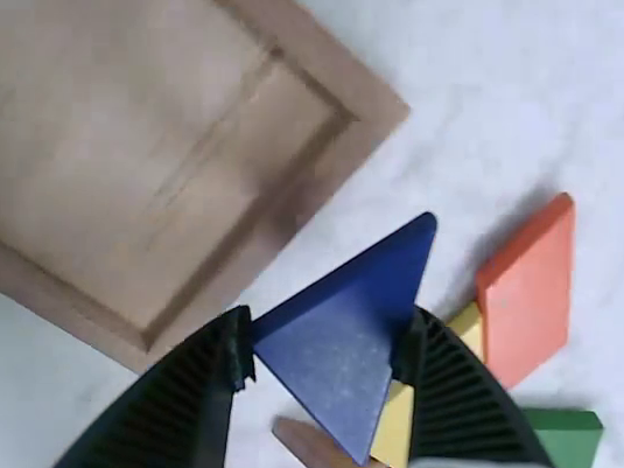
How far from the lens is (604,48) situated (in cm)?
13.1

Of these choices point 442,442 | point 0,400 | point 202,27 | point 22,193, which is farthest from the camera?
point 0,400

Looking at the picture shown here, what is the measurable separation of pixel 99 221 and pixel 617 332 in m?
0.164

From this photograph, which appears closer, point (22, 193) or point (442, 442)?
point (442, 442)

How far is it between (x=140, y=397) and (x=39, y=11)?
99 millimetres

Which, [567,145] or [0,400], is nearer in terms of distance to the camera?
[567,145]

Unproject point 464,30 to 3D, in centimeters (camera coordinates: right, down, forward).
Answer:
(3.7, -4.9, 13.0)

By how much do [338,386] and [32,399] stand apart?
0.436 feet

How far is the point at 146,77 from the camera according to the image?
0.448 feet

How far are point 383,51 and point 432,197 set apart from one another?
0.138 ft

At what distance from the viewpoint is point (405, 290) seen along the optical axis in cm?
11.2

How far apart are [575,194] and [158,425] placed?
12.3 centimetres

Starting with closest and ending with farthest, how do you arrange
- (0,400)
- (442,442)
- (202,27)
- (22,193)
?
(442,442)
(202,27)
(22,193)
(0,400)

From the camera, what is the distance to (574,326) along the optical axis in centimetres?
16.7

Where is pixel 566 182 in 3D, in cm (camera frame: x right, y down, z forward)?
(7.0, -1.4, 14.6)

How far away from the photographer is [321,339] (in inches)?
4.53

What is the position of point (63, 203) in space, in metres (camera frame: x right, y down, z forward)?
(-0.072, -0.009, 0.154)

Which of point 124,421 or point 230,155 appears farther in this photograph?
point 230,155

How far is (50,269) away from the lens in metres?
0.164

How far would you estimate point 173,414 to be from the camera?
0.090m

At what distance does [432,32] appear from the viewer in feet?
0.429

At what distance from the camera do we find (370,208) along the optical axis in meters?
0.152
